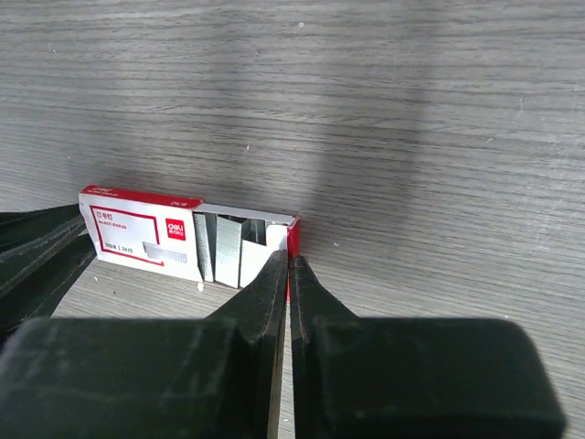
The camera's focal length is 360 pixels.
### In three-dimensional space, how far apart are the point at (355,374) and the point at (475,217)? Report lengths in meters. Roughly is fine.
Approximately 0.11 meters.

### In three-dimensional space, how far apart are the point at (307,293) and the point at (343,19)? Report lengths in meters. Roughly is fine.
Approximately 0.09 meters.

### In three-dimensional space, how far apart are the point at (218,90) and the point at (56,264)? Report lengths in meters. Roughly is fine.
Approximately 0.12 meters.

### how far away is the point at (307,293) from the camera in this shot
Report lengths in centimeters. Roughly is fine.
Depth: 10 centimeters.

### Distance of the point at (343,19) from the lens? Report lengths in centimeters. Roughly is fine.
The camera is 11 centimeters from the point at (343,19).

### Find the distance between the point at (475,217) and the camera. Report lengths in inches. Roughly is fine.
Its depth is about 5 inches.

